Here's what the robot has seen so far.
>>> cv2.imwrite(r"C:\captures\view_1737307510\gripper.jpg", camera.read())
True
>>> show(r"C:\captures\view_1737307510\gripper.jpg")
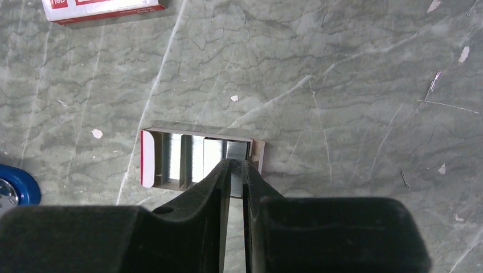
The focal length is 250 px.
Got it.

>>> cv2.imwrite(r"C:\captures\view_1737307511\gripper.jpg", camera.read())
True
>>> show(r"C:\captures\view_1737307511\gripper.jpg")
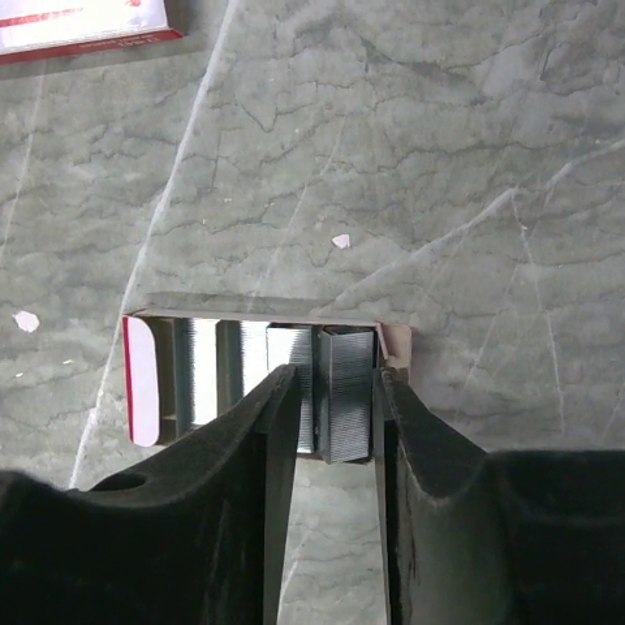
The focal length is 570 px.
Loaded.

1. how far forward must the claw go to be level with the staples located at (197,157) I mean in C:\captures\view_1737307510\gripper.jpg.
0.9 centimetres
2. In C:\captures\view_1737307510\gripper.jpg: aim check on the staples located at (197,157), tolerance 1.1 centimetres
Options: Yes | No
No
